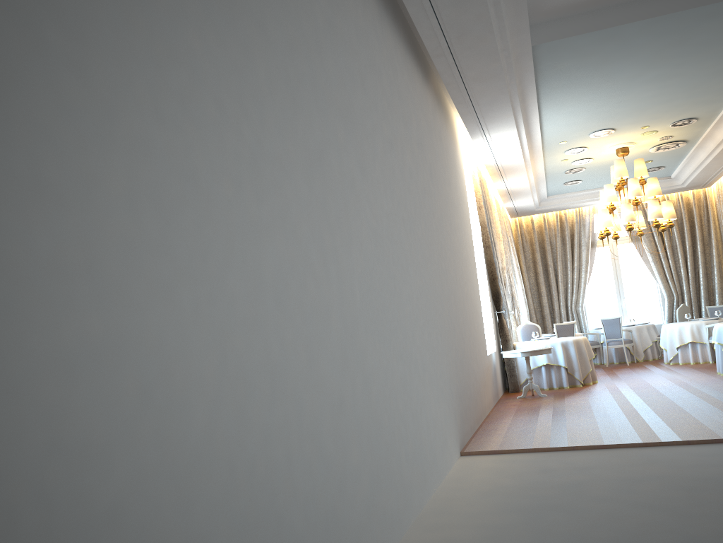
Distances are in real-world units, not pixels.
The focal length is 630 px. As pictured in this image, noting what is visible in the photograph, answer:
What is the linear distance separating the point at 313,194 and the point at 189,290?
1.34 m

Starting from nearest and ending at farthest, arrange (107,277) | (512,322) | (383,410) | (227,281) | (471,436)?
1. (107,277)
2. (227,281)
3. (383,410)
4. (471,436)
5. (512,322)

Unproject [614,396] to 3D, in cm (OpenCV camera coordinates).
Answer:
(370, 182, 916)

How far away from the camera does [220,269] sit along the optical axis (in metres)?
2.24

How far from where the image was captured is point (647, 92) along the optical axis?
912 cm

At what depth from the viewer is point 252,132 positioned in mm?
2653

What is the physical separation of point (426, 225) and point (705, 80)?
5.47m

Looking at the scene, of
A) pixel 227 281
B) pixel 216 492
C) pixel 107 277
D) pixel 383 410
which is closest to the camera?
pixel 107 277

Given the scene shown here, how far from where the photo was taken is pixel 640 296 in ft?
73.8

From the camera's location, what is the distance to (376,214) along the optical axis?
4.43 m

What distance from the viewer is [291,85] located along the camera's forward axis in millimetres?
3164

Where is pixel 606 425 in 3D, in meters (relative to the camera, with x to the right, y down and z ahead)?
(2.69, 1.69, 6.89)

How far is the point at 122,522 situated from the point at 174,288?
69 centimetres

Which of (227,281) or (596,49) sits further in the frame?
(596,49)

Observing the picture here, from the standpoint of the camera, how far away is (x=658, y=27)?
703 cm

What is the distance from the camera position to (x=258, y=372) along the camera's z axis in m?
2.41

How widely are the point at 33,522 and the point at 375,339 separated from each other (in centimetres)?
277

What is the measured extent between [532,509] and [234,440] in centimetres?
281

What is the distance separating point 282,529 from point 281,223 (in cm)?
128

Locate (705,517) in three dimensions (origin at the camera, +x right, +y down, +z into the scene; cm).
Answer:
(205, 146, 373)

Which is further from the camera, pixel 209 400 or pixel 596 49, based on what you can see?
pixel 596 49

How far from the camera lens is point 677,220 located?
1621 centimetres

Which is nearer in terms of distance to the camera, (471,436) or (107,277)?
(107,277)
